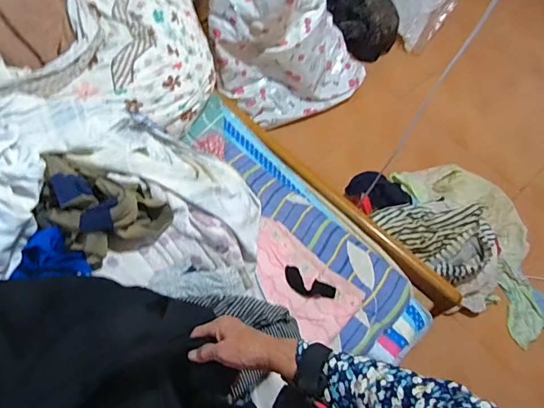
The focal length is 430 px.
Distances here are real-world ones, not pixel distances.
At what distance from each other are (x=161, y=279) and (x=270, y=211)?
0.40 m

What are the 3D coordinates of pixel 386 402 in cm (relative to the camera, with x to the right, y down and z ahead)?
(11.5, 19.9, 44.1)

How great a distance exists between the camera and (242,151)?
1121 millimetres

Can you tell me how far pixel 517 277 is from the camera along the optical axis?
1.54 meters

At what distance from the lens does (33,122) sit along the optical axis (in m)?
0.78

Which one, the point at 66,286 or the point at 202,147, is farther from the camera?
the point at 202,147

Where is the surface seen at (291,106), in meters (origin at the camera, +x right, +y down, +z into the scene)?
(0.077, -0.399, 1.776)

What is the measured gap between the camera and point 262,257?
0.95 meters

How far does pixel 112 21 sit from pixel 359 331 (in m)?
0.90

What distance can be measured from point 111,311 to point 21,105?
440mm

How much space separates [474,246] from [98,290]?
3.656 ft

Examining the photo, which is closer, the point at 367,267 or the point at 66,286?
the point at 66,286

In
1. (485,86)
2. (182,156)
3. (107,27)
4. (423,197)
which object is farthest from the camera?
(485,86)

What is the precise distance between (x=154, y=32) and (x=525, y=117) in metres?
1.59

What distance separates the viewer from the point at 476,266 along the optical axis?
132.1cm

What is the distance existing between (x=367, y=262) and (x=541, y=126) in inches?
51.55

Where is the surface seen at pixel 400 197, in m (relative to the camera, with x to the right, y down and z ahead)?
(0.427, -0.022, 1.470)

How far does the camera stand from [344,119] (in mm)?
1904

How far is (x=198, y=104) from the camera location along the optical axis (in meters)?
1.06

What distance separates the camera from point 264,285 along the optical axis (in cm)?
92.9

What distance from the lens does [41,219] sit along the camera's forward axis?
67.0cm

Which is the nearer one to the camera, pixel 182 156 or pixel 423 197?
pixel 182 156

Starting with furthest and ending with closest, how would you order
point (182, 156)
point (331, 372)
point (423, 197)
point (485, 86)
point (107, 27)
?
1. point (485, 86)
2. point (423, 197)
3. point (107, 27)
4. point (182, 156)
5. point (331, 372)
